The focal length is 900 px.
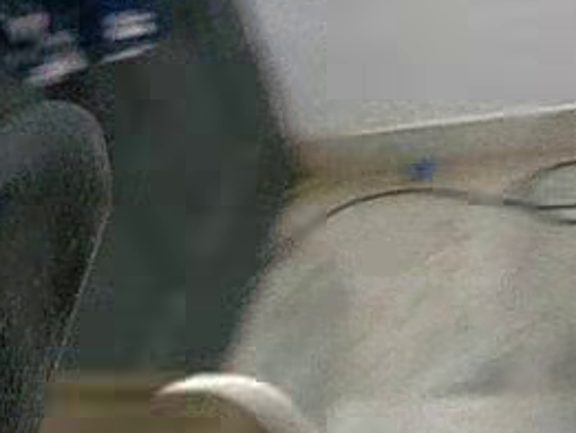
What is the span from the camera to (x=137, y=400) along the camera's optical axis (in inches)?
10.36

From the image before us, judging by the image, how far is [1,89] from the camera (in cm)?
87.6

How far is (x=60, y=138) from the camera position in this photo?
0.087 meters

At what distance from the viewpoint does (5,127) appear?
0.285ft

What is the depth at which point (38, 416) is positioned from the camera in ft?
0.291

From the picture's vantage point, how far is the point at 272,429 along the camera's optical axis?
26.1 cm

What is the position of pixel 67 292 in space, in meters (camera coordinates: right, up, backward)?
(-0.023, -0.008, -0.095)

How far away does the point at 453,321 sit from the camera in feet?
3.820

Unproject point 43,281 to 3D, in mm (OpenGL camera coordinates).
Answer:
(-22, -6, -85)

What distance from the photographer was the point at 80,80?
979 mm

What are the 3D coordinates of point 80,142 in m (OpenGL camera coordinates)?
(-0.021, 0.008, -0.092)

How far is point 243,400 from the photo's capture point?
26.0 cm
